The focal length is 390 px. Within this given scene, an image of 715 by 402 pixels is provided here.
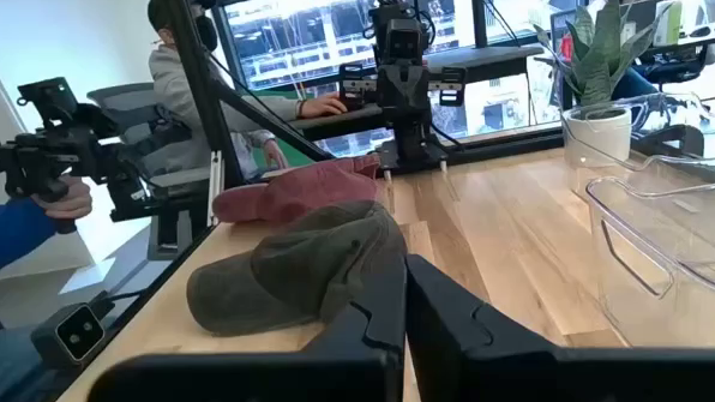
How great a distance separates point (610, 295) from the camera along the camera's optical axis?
33.0 cm

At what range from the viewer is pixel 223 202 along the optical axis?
0.624m

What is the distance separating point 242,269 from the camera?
1.331 ft

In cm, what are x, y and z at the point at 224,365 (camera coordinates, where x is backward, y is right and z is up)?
(-3.5, -1.2, -1.5)

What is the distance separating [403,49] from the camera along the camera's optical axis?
1.806 ft

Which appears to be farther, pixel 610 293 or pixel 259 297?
pixel 259 297

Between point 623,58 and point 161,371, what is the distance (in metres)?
0.704

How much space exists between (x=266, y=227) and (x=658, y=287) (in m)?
0.482

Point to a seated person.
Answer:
(178, 87)

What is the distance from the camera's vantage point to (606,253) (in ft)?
1.260

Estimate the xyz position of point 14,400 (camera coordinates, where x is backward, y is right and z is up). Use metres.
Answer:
(-0.554, -0.475, -0.276)

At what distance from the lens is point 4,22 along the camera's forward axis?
7.168 feet

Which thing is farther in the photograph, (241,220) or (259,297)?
(241,220)

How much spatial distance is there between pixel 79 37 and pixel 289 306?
294.2cm

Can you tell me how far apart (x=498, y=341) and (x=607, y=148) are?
64.9 centimetres

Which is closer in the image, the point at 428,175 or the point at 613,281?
the point at 613,281

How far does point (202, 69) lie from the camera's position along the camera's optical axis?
0.705 m

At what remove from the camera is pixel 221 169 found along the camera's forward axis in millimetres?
763
